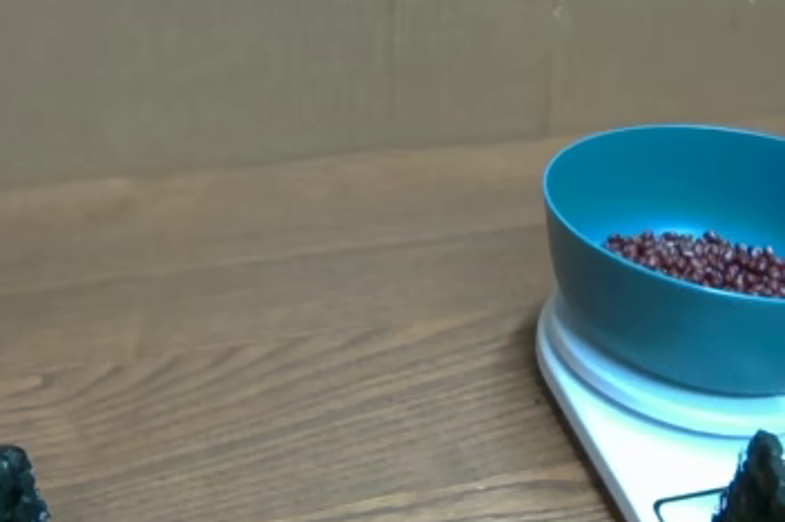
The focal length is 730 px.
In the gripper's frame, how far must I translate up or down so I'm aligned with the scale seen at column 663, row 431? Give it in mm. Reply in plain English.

It's 143 mm down.

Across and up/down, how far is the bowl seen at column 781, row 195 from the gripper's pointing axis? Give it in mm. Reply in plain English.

Go 205 mm to the right and 78 mm down.

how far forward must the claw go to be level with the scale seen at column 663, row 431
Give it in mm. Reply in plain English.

It's 172 mm.

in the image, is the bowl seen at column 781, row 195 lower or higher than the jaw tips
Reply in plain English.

The bowl seen at column 781, row 195 is higher in the image.

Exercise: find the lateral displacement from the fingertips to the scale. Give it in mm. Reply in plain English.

I'd say 117 mm to the right.

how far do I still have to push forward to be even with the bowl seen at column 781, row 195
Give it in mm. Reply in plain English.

281 mm in the pointing direction.

